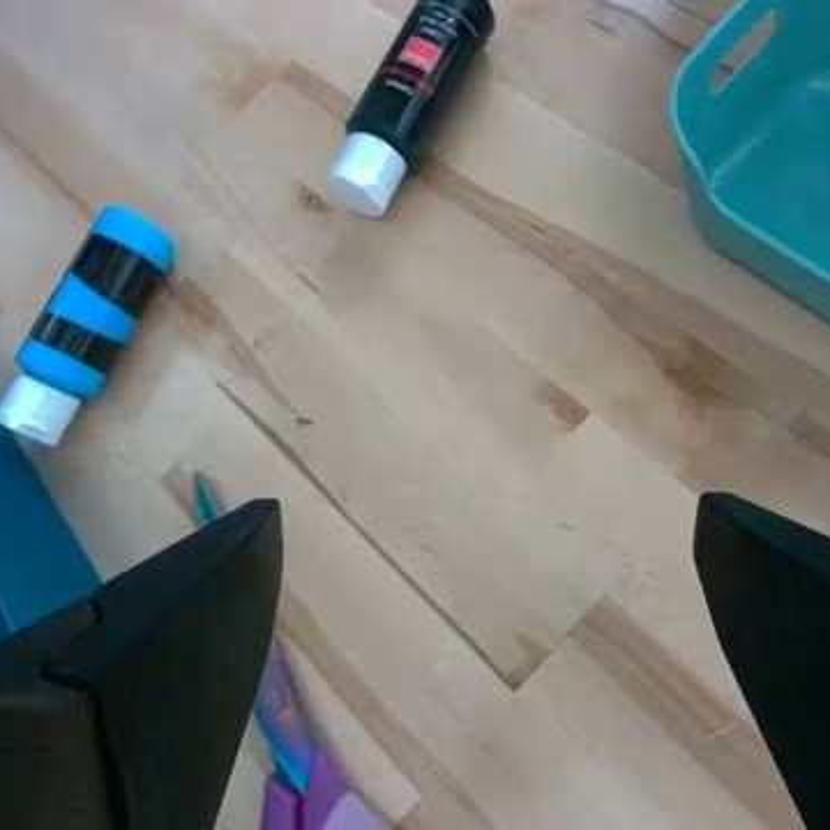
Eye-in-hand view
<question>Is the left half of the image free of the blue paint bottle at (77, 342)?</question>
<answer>no</answer>
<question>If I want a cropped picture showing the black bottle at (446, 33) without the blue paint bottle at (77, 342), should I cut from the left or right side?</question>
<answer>left</answer>
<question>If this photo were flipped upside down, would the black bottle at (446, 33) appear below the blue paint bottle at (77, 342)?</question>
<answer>yes</answer>
